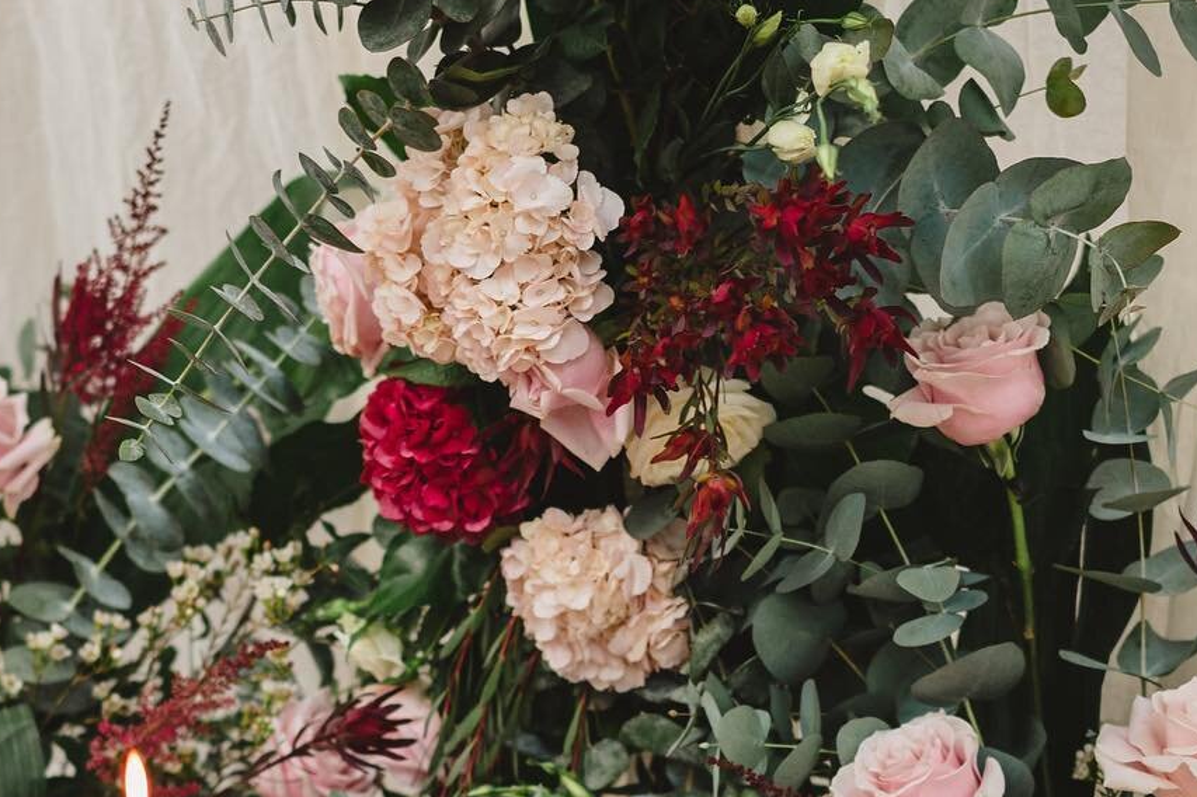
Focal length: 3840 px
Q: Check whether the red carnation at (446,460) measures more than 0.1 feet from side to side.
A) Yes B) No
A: A) Yes
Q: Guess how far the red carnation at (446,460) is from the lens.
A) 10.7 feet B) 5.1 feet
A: B) 5.1 feet
